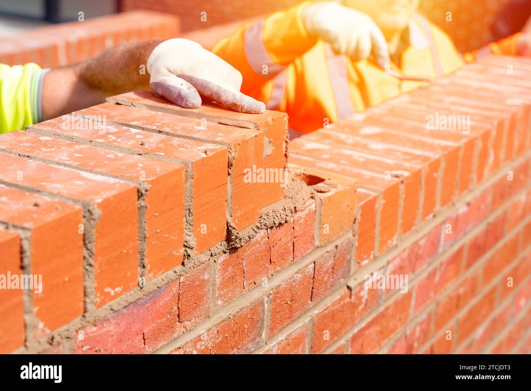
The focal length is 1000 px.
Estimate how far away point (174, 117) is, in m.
1.095
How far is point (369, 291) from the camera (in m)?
1.268
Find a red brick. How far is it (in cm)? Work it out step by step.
Pixel: (166, 150)
Edges: (41, 122), (226, 202)
Size in pixels = √((226 - 41)² + (202 - 122)²) = 202 px
True size ≈ 20.4 cm
Depth = focal length · true size / size in pixels = 1000 · 20.4 / 202 = 101.0 cm
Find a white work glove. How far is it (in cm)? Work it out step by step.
Pixel: (196, 77)
Edges: (149, 57), (265, 106)
Size in pixels = √((265 - 149)² + (106 - 57)²) = 126 px
True size ≈ 14.4 cm
Depth = focal length · true size / size in pixels = 1000 · 14.4 / 126 = 114.3 cm
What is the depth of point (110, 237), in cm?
92.1
